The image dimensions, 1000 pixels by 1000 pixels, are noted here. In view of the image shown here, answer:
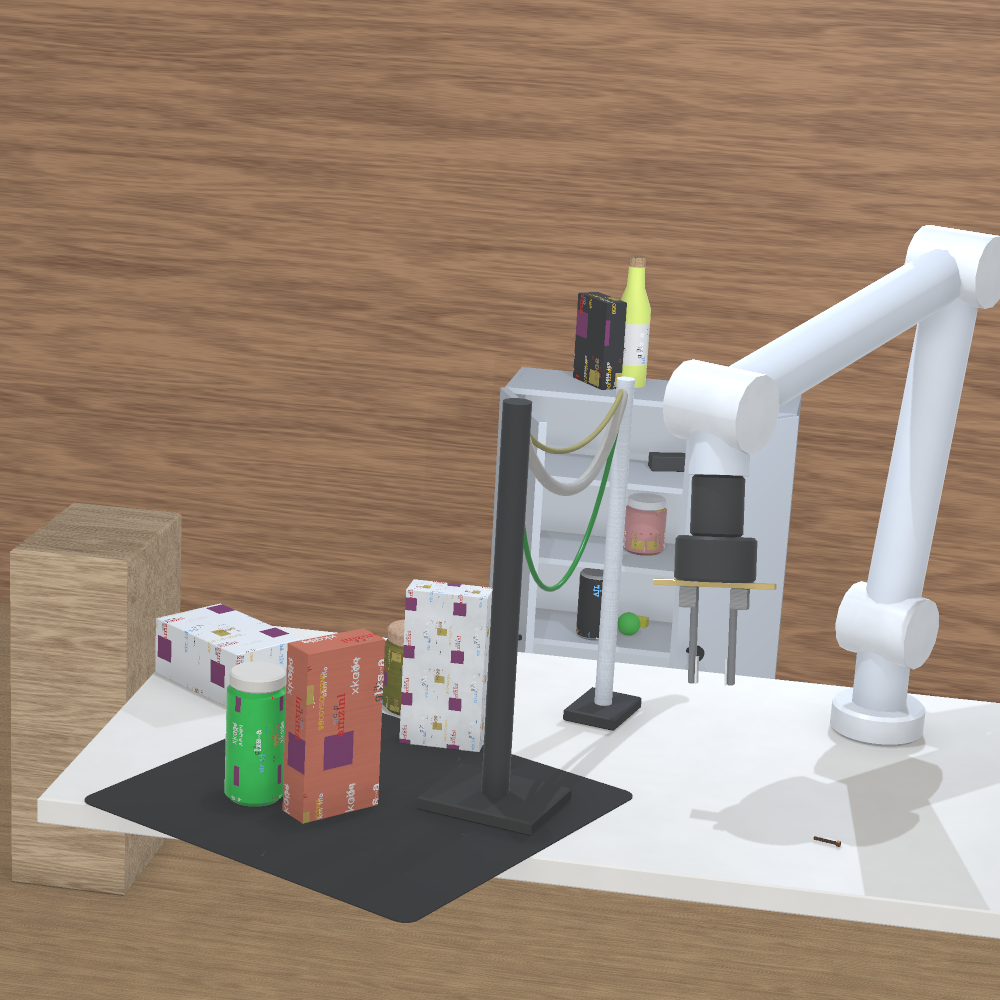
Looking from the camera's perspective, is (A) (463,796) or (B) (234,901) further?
(B) (234,901)

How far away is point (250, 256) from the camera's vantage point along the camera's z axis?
15.610 feet

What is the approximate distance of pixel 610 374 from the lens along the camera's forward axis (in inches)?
157.12

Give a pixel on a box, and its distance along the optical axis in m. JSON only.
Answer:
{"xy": [333, 724], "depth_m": 2.267}

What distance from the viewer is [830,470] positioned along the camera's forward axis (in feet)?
15.26

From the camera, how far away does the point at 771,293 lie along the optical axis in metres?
4.58

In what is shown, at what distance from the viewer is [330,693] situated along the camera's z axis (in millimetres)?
2254

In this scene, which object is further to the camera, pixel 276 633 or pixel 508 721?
pixel 276 633

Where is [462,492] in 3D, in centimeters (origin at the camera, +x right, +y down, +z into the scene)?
(-8.0, -1.6, 481.0)

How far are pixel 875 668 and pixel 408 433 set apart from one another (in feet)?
7.68

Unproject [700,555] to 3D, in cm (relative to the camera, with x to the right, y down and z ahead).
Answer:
(20.1, 5.6, 226.1)

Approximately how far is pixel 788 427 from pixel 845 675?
3.426 feet

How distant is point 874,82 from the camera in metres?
4.43

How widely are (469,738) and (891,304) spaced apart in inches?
25.86

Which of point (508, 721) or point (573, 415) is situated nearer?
point (508, 721)

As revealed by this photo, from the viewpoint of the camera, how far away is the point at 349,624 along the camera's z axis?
493.6 centimetres

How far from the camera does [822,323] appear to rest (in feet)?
7.77

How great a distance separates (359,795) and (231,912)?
1.44 m
